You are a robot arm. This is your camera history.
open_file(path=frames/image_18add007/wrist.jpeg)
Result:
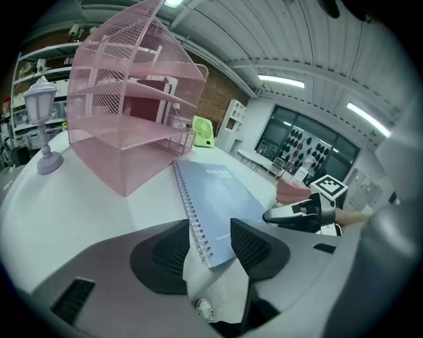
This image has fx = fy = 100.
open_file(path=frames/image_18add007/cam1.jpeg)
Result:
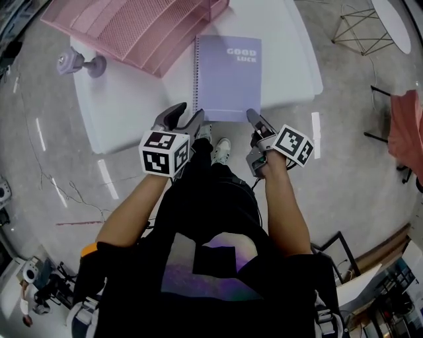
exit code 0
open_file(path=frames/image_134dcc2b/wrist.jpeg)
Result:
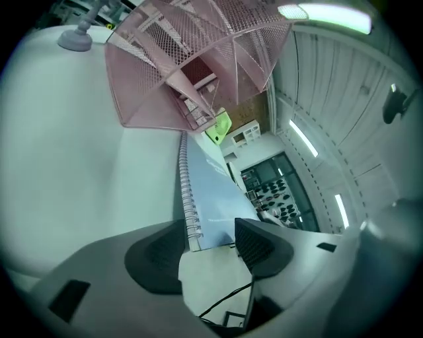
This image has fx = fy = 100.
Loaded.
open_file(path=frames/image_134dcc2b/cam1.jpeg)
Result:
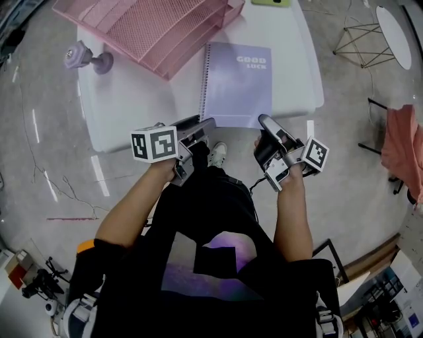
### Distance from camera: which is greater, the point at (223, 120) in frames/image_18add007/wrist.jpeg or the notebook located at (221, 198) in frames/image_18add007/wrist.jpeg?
the point at (223, 120) in frames/image_18add007/wrist.jpeg

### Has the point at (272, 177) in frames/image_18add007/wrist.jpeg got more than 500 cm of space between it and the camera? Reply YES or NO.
NO

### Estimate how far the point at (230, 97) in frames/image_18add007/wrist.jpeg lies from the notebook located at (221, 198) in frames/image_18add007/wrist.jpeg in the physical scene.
397 cm

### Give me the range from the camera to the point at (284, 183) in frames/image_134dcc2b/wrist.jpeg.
335 cm

